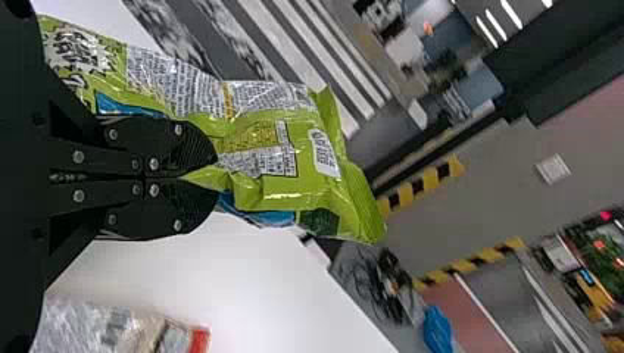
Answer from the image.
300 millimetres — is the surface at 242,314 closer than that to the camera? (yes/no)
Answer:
no
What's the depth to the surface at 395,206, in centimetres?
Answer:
approx. 217.7 centimetres
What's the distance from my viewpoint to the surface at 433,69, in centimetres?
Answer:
approx. 1345.1 centimetres
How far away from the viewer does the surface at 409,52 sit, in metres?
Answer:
approx. 8.110 metres
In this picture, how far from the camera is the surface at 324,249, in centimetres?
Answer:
approx. 185.7 centimetres
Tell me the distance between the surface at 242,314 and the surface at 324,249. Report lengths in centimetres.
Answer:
approx. 146.7 centimetres
